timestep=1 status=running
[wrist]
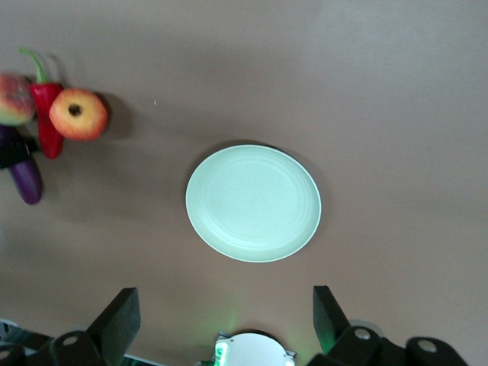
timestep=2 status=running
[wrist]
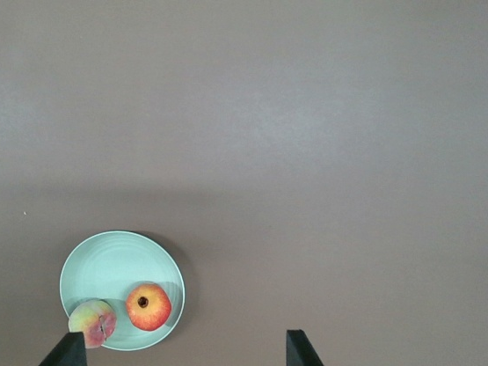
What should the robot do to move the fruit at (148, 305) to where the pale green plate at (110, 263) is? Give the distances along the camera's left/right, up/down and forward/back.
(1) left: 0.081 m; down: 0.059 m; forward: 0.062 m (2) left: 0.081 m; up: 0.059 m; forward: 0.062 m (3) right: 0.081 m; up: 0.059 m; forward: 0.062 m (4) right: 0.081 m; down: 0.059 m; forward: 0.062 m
(2)
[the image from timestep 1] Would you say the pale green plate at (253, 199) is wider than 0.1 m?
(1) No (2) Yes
(2)
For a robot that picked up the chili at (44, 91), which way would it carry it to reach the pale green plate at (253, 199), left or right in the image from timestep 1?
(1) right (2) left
(1)
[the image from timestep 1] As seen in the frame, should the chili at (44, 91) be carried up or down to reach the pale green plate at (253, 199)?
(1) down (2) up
(1)
